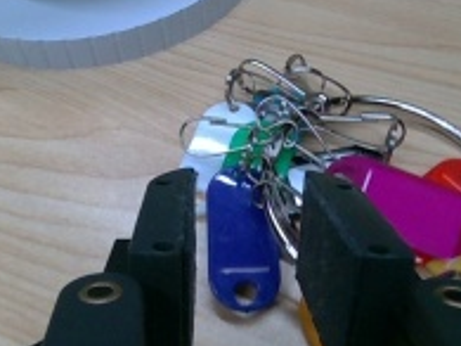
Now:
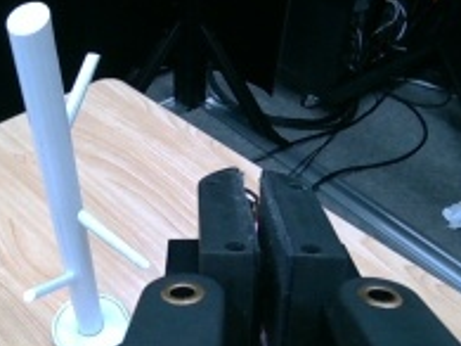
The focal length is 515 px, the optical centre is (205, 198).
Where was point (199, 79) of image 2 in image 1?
out of view
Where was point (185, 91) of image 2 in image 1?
out of view
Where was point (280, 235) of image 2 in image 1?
on the gripper
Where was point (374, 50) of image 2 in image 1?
out of view
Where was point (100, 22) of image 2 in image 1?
out of view
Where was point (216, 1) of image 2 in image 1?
out of view
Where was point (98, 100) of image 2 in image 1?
out of view
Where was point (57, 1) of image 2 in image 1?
out of view
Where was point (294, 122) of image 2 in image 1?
out of view
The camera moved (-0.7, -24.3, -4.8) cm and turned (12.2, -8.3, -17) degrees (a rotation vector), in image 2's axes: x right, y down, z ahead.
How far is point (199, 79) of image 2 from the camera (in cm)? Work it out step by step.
In image 1: out of view, so can't triangulate
Estimated depth ≈ 167.3 cm
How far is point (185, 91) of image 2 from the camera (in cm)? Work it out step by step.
In image 1: out of view, so can't triangulate
Estimated depth ≈ 169.3 cm
